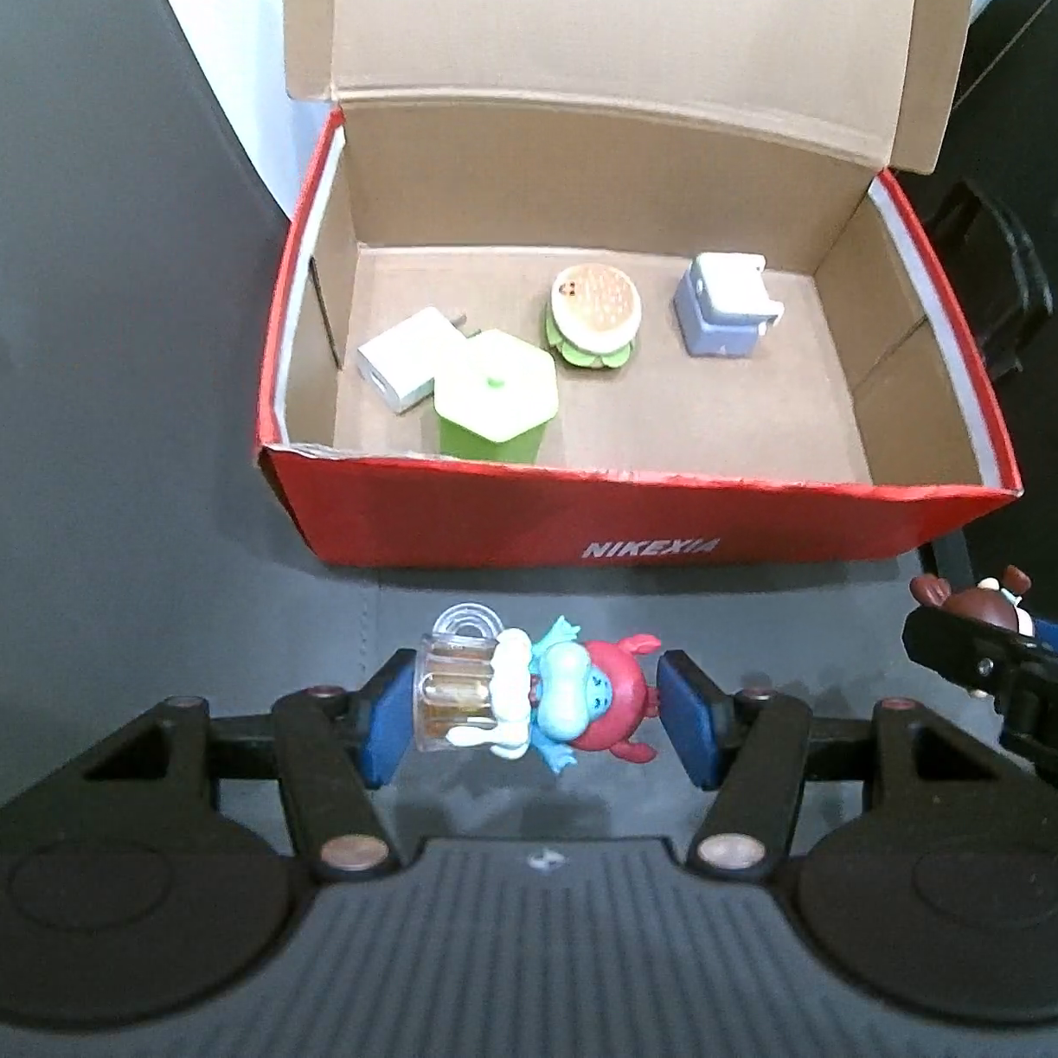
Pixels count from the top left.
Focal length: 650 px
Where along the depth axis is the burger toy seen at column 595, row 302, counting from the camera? ~31.8 cm.
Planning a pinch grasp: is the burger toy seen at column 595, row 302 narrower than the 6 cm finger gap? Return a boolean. True
